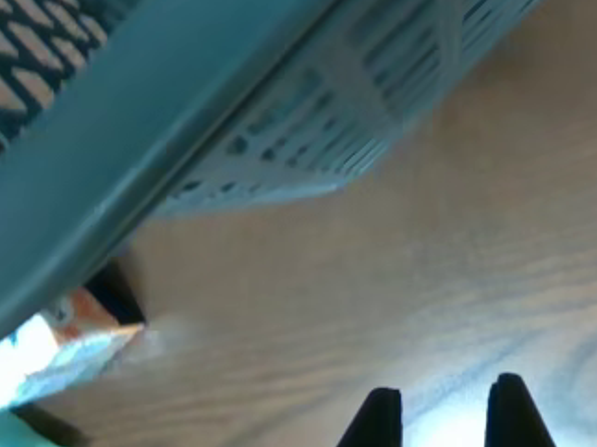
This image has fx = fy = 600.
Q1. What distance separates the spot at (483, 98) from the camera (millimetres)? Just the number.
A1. 324

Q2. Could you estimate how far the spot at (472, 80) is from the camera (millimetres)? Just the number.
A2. 325

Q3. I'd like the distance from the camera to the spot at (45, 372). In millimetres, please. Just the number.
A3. 317

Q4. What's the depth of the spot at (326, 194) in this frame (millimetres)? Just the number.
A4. 348

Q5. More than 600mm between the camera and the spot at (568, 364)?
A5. no

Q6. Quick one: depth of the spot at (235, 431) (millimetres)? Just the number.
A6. 358

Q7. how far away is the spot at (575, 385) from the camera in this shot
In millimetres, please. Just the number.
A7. 305

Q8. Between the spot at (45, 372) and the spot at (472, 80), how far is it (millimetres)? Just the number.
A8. 266

